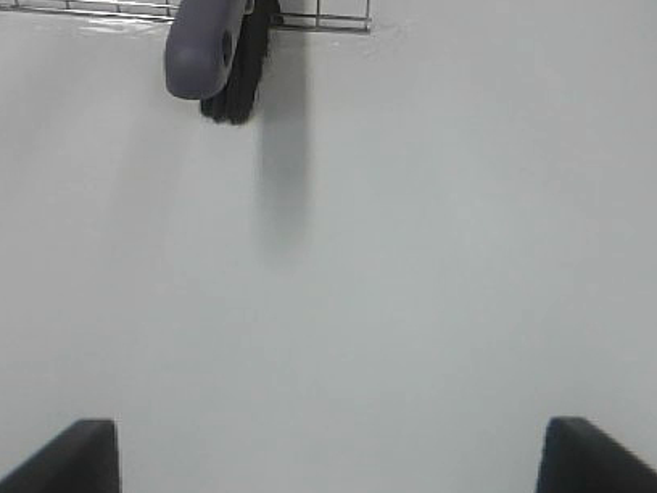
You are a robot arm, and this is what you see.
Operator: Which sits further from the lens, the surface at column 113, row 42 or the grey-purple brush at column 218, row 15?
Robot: The surface at column 113, row 42
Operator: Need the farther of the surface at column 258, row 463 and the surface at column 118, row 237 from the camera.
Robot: The surface at column 118, row 237
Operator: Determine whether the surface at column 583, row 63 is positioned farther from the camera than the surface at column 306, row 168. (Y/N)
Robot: Y
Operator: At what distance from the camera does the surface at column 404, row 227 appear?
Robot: 47.4 centimetres
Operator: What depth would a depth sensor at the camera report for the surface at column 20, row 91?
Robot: 53.2 centimetres
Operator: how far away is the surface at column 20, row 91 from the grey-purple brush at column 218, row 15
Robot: 22.2 centimetres
